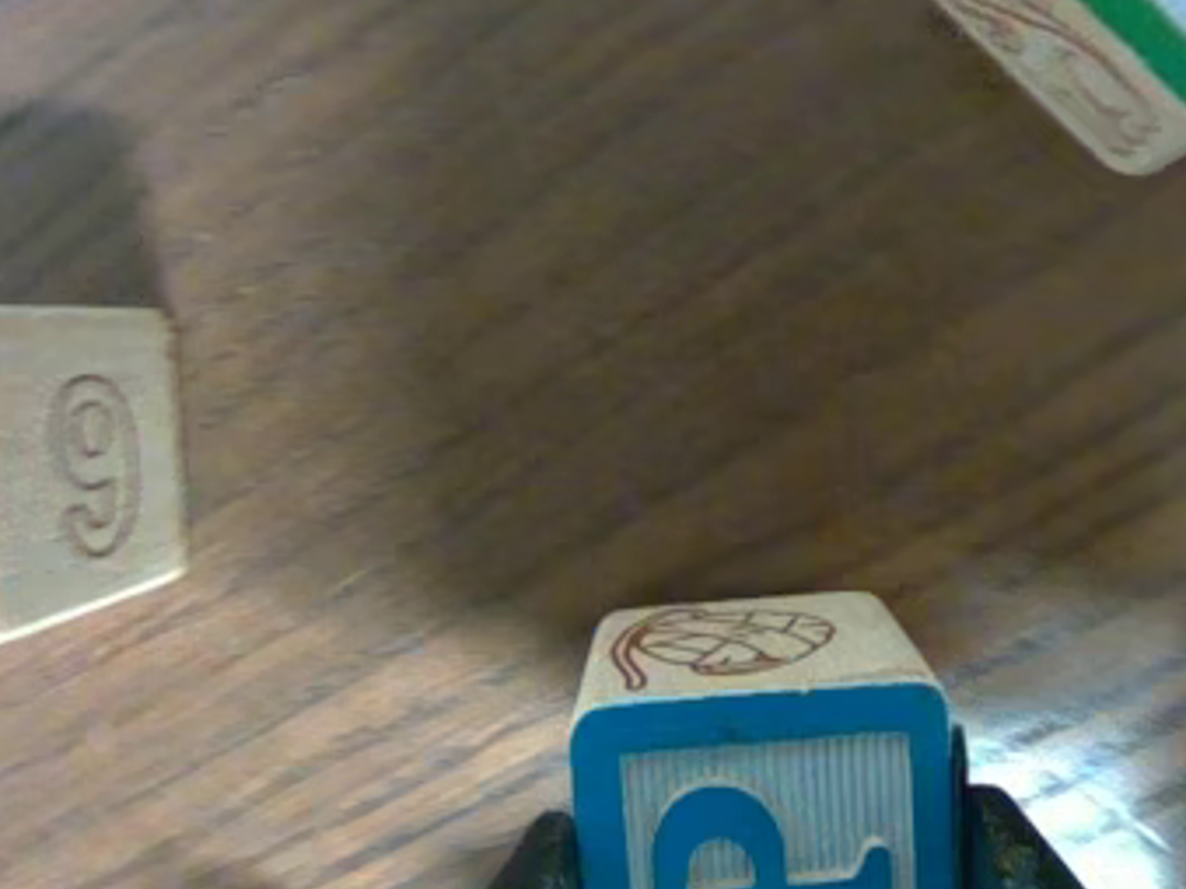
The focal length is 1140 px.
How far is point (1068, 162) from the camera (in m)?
0.110
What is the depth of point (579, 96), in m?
0.114
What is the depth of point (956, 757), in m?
0.091
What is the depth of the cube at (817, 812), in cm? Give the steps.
Actual size ≈ 2.9 cm
Opposite edges: (579, 832), (953, 802)
Size in the image = √((953 - 579)² + (832 - 802)²) = 375 px
Depth = focal length × actual size / size in the image = 1140 × 2.9 / 375 = 8.8 cm
